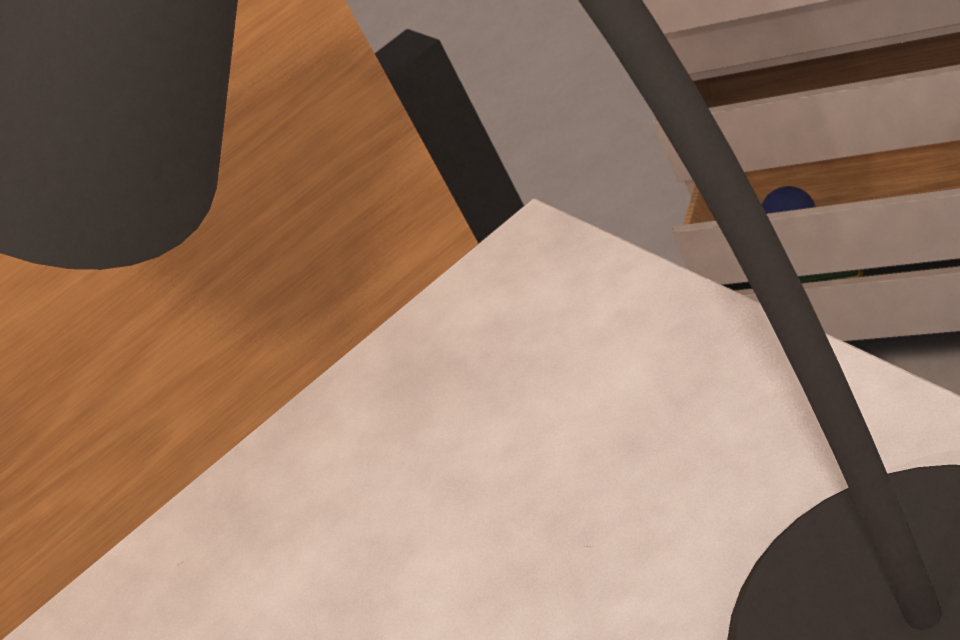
the point at <933, 607> to the point at <627, 227> dist (meters):
1.683
further back: the point at <933, 607> or the point at <292, 82>:
point at <292, 82>
the point at <470, 215> distance from lens (meters):
1.875
the point at <712, 466> distance to camera (meters):
0.582
distance camera to the point at <759, 635> (meters):
0.492
depth at the point at <782, 575> (meters):
0.506
